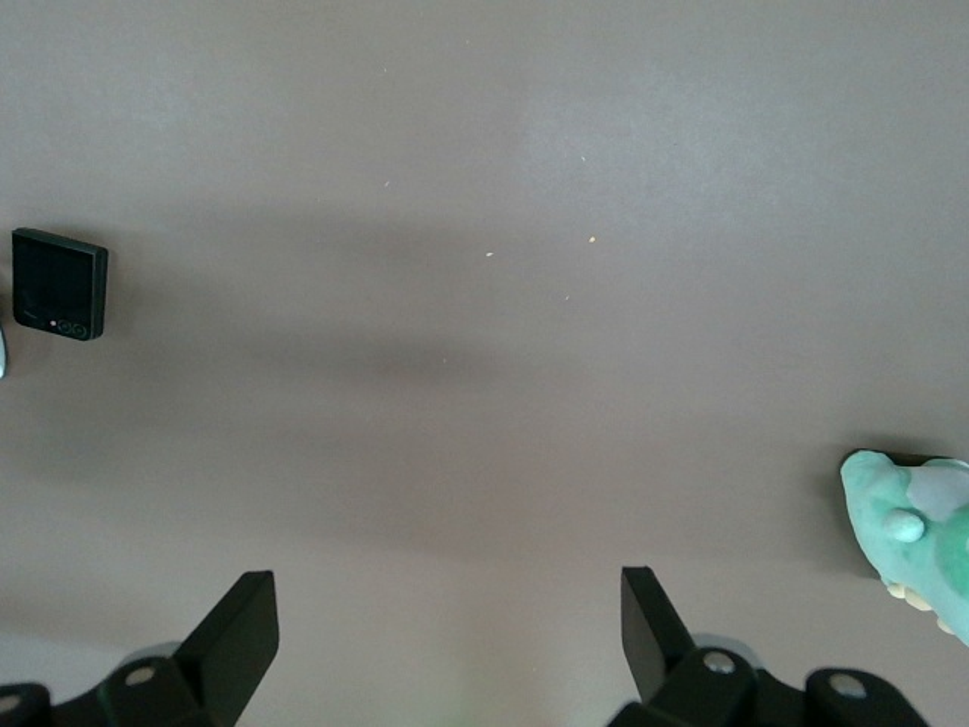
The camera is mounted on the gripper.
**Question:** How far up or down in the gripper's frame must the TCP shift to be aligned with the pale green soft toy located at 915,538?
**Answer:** Down by 9.3 centimeters.

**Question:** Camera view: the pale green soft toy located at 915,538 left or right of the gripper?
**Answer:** Right!

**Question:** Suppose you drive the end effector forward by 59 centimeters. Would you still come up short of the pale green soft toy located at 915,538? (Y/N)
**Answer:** N.

